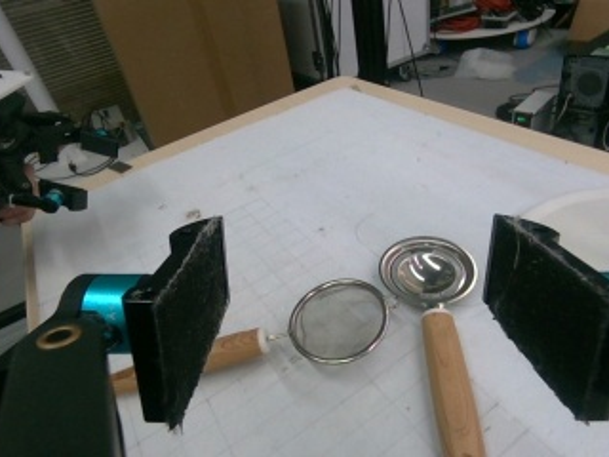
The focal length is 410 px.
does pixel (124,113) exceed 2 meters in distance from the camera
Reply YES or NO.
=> YES
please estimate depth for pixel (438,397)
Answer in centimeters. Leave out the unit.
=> 23.1
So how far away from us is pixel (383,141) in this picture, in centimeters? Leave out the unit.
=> 51.7
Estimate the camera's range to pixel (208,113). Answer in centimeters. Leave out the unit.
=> 197.3
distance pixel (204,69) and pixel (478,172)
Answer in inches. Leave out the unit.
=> 67.3
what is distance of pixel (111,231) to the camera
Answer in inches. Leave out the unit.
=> 18.7
